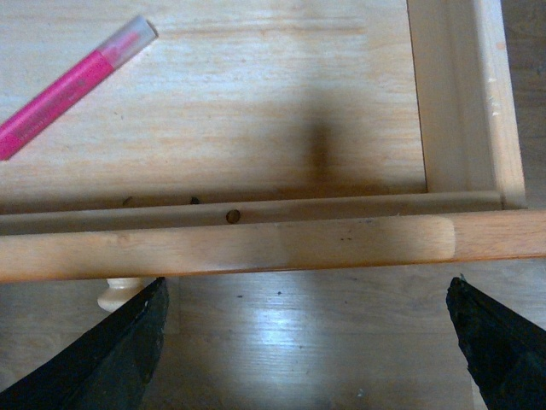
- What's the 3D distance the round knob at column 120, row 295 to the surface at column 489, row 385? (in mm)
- roughly 149 millimeters
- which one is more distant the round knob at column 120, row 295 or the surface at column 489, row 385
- the round knob at column 120, row 295
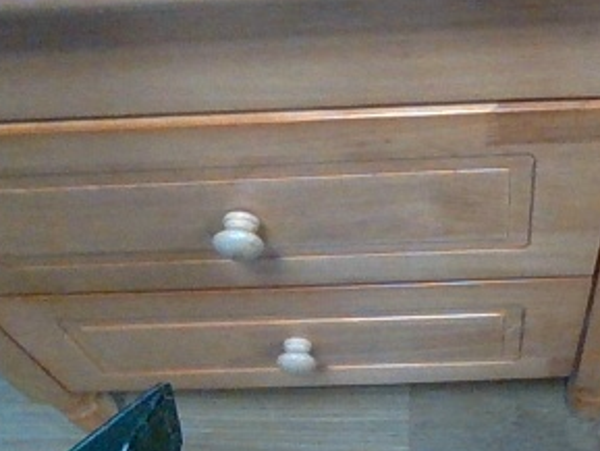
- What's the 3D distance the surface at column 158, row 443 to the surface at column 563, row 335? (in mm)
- roughly 469 millimeters
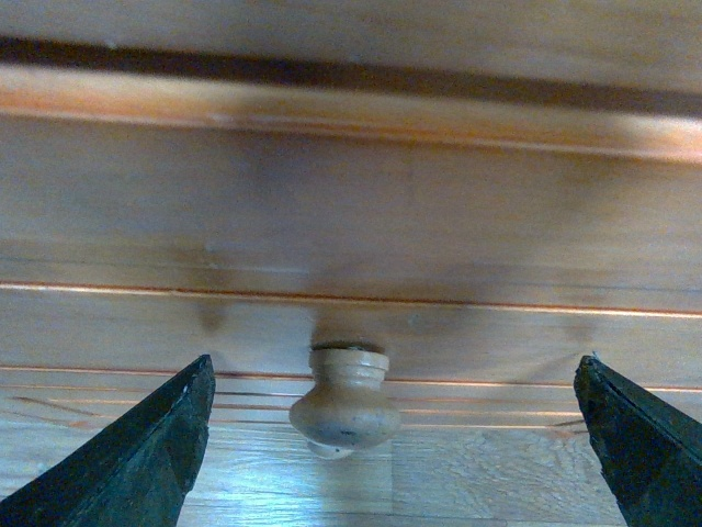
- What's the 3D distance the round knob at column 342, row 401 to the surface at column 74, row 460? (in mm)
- roughly 48 millimeters
